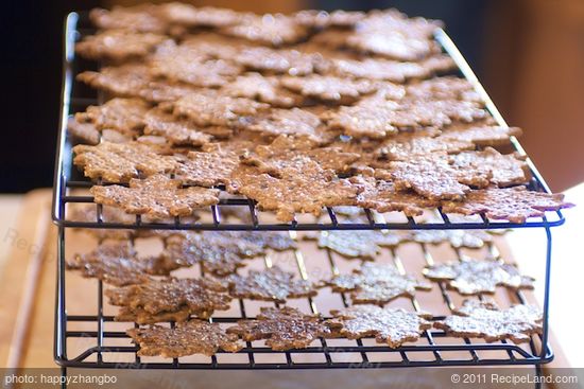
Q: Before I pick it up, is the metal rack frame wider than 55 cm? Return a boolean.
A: false
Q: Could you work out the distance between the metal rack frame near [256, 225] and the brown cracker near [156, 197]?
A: 5.7 cm
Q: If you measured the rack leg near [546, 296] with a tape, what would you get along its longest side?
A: 6.9 cm
